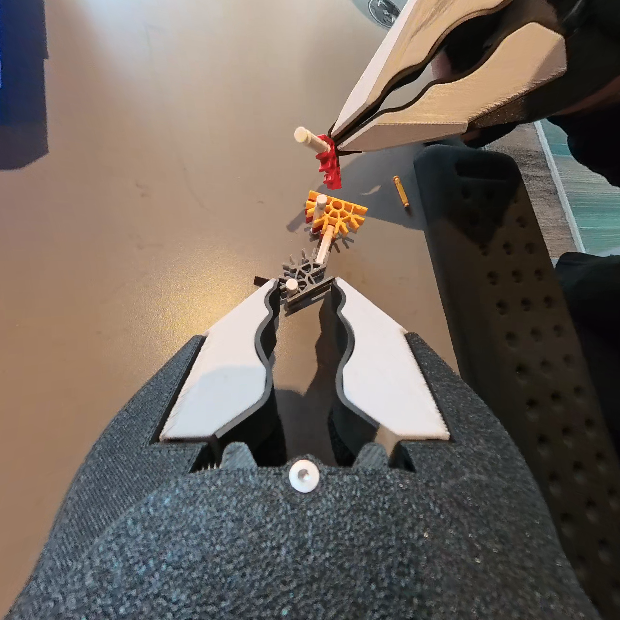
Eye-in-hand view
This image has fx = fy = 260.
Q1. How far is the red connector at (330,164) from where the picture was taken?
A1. 14.1 cm.

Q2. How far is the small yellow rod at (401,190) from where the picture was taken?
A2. 19.9 cm.

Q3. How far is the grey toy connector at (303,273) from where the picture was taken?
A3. 14.3 cm.

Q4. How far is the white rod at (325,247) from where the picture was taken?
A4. 15.5 cm.

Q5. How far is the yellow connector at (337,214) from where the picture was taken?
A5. 15.7 cm.

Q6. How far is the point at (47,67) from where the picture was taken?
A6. 15.4 cm.

